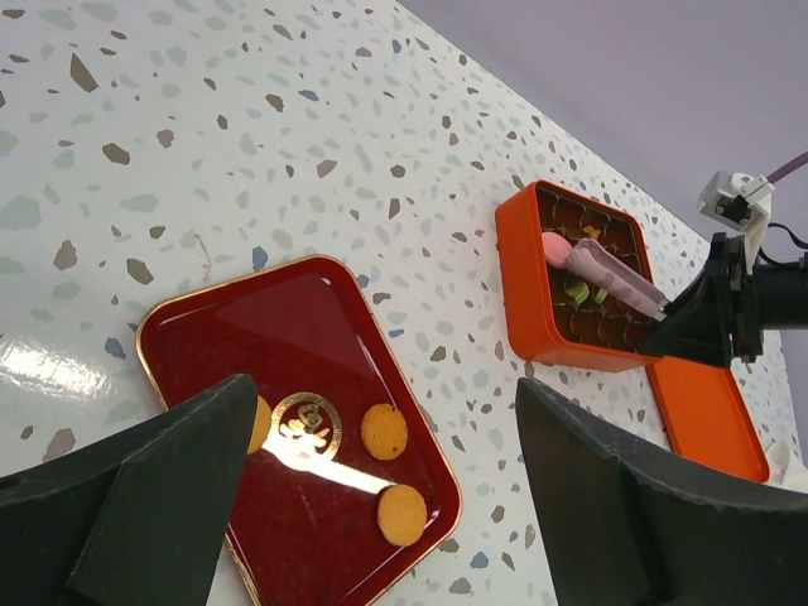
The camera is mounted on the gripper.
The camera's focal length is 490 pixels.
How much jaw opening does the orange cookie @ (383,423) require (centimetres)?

4 cm.

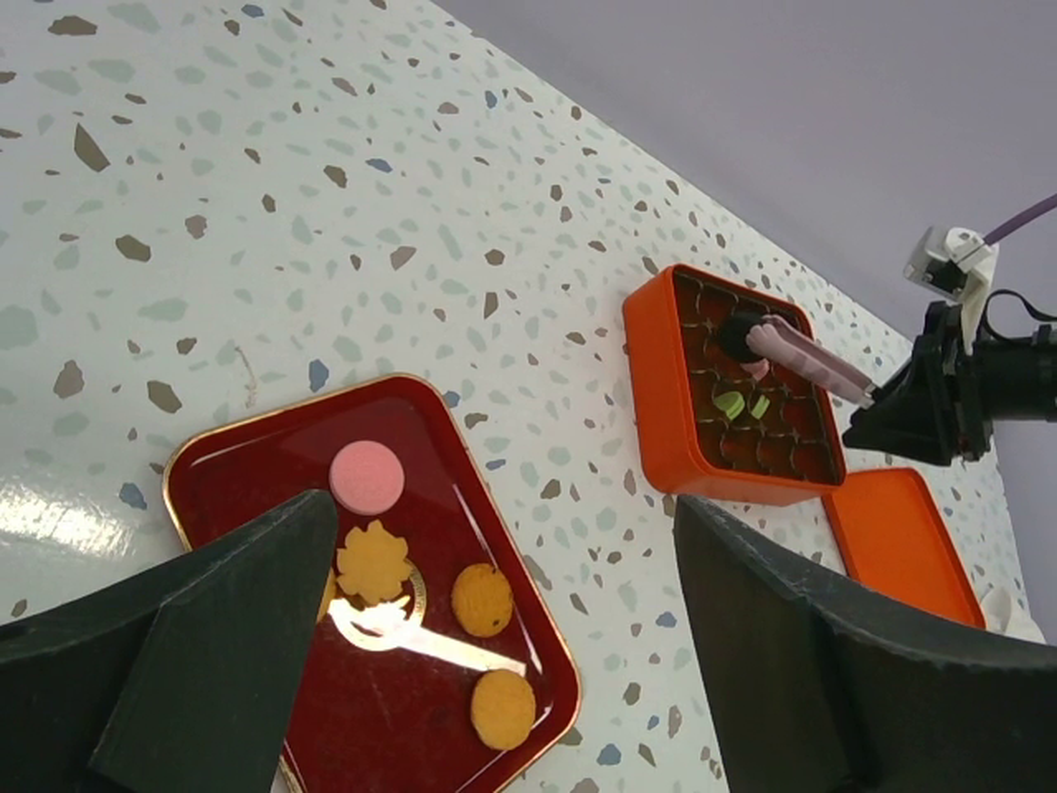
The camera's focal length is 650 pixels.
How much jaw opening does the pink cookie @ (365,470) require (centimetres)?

4 cm.

